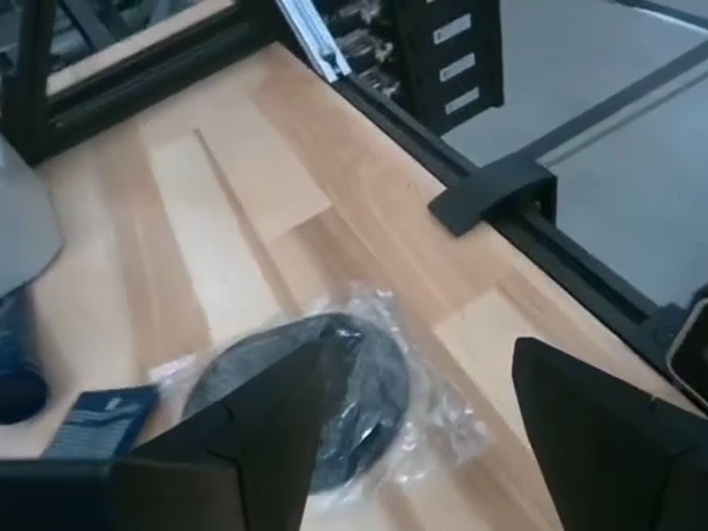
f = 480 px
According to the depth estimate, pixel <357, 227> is 0.253 meters from the camera.
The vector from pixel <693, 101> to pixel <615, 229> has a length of 0.586 meters.
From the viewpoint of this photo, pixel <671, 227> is 1.131 meters away.
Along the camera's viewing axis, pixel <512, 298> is 0.198 meters out.
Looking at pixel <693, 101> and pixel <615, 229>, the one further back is pixel <693, 101>.
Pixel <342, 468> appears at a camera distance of 0.173 meters.
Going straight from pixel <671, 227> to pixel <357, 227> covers 1.181 meters.
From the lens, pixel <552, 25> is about 1.856 meters away.
